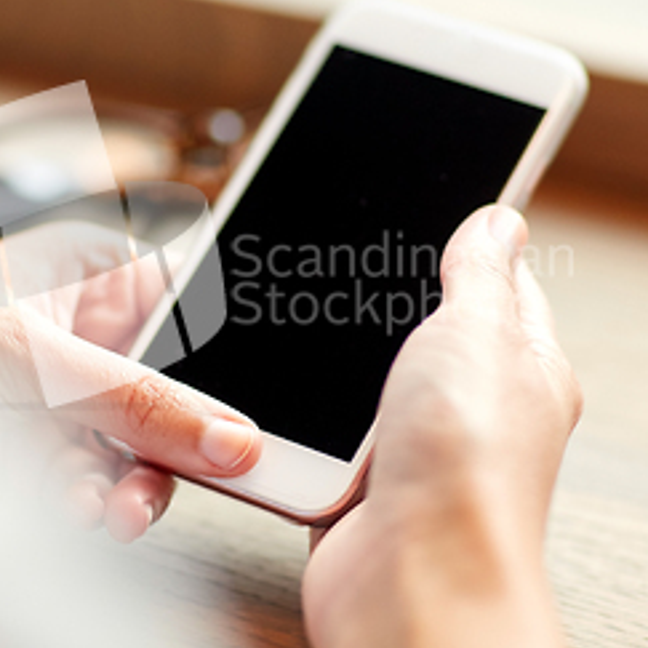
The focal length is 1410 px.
Question: How long would the white smartphone be if I held it up to a ruler?
A) 26 cm B) 50 cm C) 13 cm D) 7 cm
Answer: C

Question: The white smartphone width?
A) 1 cm B) 2 cm C) 3 cm D) 6 cm
Answer: D

Question: How far back from the lens is the white smartphone?
A) 51 cm B) 35 cm C) 17 cm D) 24 cm
Answer: B

